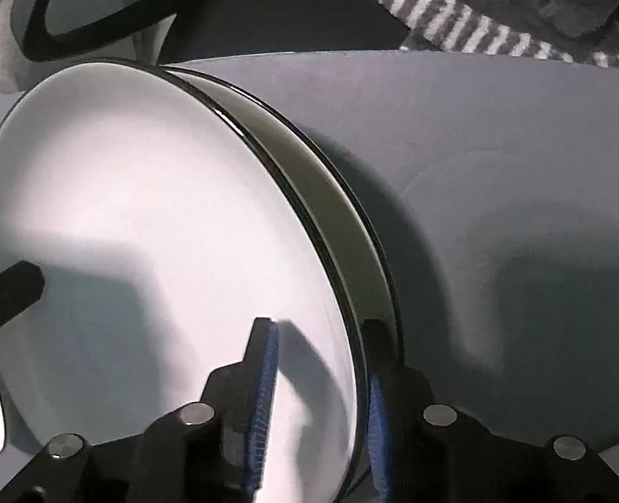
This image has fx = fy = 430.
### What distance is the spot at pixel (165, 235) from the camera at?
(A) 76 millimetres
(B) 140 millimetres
B

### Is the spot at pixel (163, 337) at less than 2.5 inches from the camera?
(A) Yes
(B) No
B

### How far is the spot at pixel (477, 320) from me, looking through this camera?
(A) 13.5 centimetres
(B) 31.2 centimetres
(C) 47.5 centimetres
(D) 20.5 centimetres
A

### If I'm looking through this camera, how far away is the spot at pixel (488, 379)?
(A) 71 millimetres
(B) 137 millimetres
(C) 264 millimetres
B

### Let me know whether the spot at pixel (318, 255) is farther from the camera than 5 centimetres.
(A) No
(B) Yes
B

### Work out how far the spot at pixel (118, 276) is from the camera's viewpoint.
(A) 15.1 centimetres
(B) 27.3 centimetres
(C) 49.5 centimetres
A

